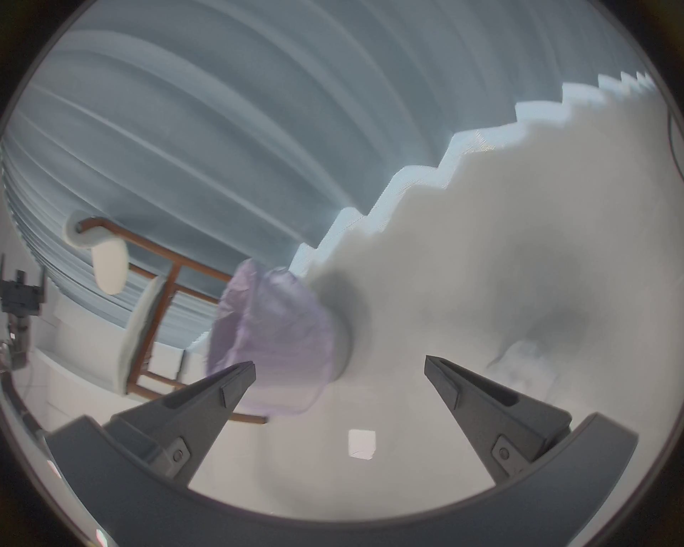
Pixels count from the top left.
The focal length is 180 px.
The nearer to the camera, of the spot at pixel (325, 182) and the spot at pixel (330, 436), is the spot at pixel (330, 436).
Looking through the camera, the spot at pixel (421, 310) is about 30.7 centimeters away.
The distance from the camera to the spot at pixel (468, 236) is 29.7 centimeters.
